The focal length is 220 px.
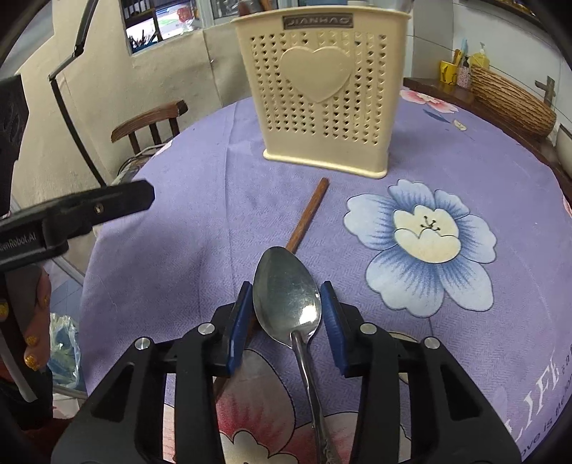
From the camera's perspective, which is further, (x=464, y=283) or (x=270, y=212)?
(x=270, y=212)

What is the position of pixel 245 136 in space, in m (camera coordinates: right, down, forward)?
(-0.054, -0.127, 0.274)

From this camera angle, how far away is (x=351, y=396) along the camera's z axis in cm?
8.9

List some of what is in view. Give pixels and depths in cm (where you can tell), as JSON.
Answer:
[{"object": "woven basket", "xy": [511, 104]}, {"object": "cream perforated utensil holder", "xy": [321, 106], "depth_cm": 16.2}, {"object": "brown wooden stick", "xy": [307, 217], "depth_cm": 16.7}, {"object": "metal spoon", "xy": [286, 299], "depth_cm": 11.6}]

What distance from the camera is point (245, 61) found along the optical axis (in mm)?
149

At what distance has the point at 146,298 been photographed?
137mm

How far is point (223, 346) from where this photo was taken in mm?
70

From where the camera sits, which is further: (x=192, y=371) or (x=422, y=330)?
(x=422, y=330)

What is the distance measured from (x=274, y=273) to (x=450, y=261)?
13.1 cm

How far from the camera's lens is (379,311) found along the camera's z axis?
0.389 ft

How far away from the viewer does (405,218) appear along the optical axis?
161 mm

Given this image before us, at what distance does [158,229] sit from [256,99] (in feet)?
0.502

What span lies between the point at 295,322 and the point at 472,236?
0.536 feet

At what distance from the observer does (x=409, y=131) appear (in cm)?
25.6

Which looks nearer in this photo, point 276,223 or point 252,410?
point 252,410

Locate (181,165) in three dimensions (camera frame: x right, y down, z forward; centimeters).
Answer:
(-13.4, -8.4, 25.2)

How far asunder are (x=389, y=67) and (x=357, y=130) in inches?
2.63

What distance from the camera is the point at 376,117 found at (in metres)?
0.150
